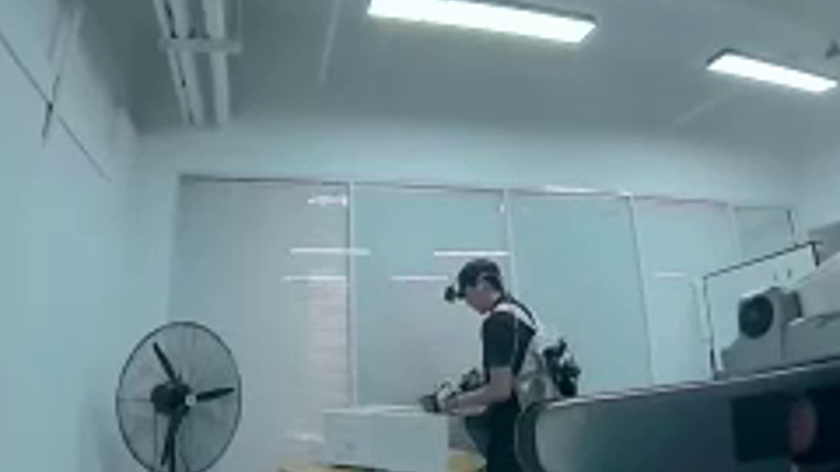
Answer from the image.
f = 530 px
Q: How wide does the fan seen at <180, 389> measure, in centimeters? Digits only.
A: 69
